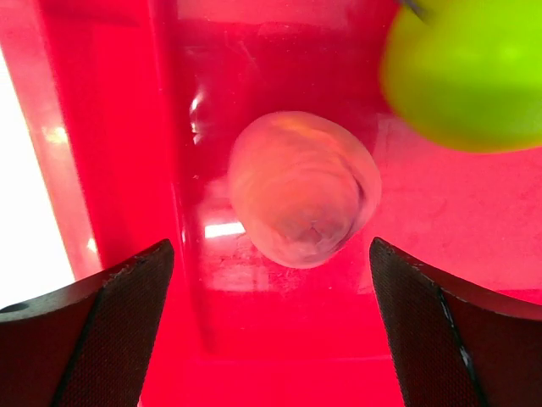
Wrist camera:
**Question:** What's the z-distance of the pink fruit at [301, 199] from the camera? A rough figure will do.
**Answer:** 0.14 m

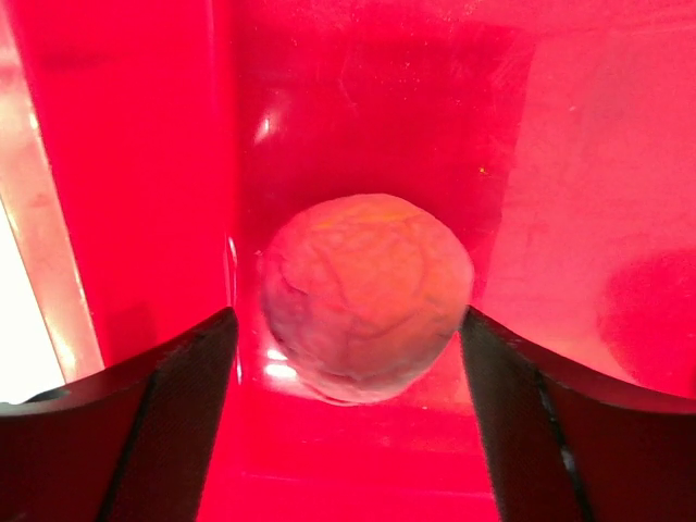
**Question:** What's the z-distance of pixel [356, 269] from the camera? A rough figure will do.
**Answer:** 0.13 m

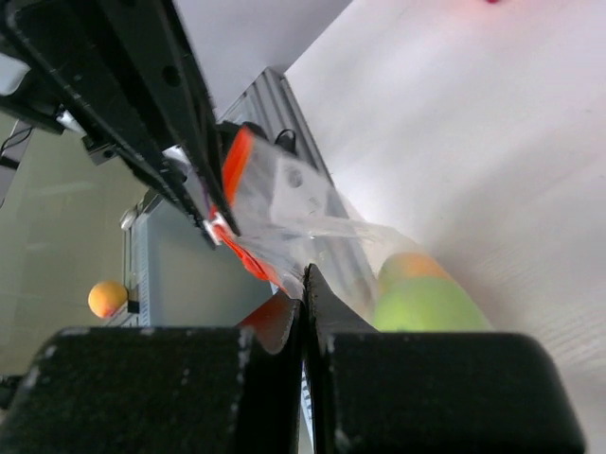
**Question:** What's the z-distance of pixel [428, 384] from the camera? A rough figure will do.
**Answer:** 0.03 m

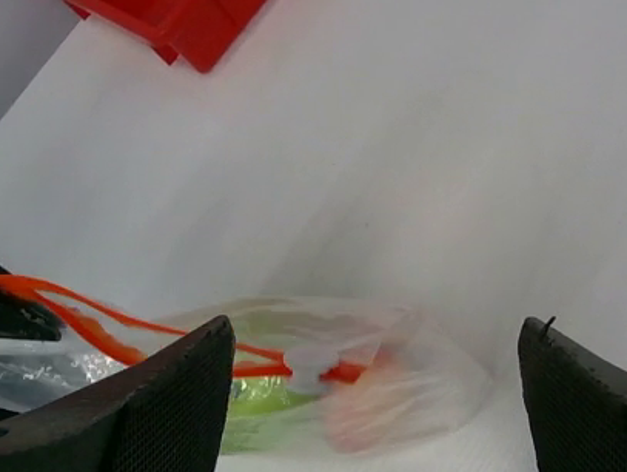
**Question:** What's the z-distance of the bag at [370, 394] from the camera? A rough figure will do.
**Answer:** 0.41 m

